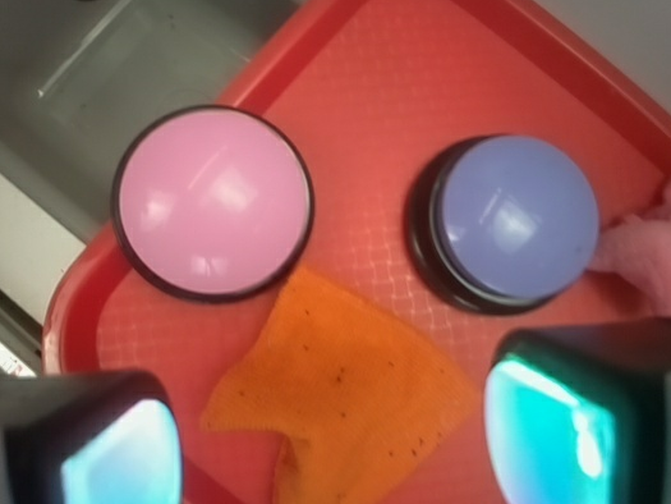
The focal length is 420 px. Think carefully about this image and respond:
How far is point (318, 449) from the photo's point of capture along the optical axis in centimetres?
16.2

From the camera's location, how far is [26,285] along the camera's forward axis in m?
0.20

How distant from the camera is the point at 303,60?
0.686ft

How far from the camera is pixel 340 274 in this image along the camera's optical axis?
201 mm

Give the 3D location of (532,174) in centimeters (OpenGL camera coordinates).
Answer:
(8.4, 3.3, -17.6)

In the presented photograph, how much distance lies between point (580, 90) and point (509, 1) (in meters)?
0.06

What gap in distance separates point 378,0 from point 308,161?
9.8 centimetres

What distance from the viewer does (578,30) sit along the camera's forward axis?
21.3 centimetres

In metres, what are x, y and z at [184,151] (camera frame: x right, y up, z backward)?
(-0.058, 0.039, -0.161)

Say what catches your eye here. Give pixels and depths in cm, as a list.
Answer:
- periwinkle-blue button (518, 216): 17.5 cm
- pink button (211, 202): 16.2 cm

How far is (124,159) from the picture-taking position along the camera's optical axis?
0.16 metres

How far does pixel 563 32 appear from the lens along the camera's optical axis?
21.2 centimetres

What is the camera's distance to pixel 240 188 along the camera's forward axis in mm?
165

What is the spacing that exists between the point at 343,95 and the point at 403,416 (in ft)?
0.51

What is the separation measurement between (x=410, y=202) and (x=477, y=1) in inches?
4.72
